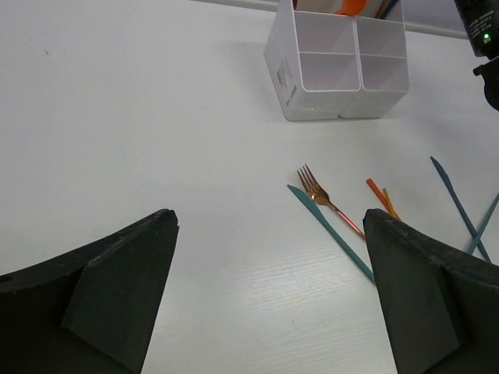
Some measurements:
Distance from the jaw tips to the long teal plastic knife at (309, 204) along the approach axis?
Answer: 17.6 cm.
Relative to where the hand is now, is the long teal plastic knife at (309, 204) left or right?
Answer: Right.
